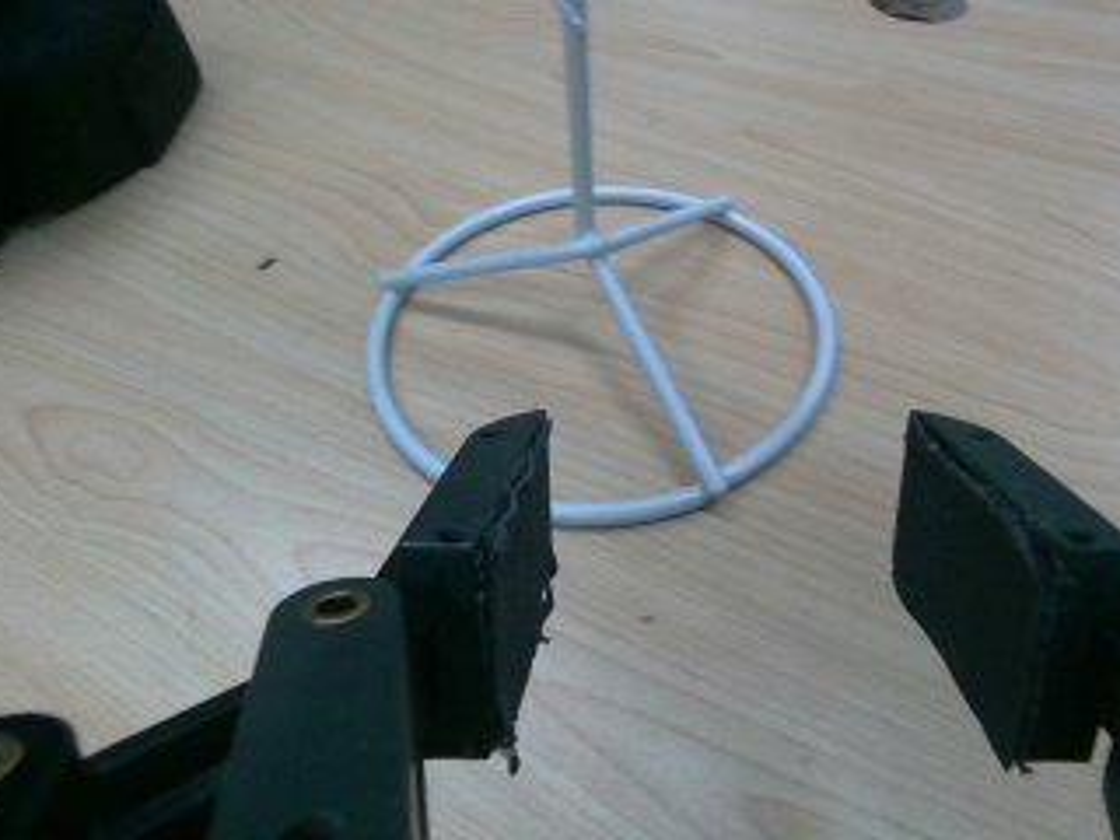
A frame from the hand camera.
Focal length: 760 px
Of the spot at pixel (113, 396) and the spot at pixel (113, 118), the spot at pixel (113, 396) is lower.
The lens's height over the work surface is 0.16 meters.
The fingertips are 0.07 meters off the work surface.
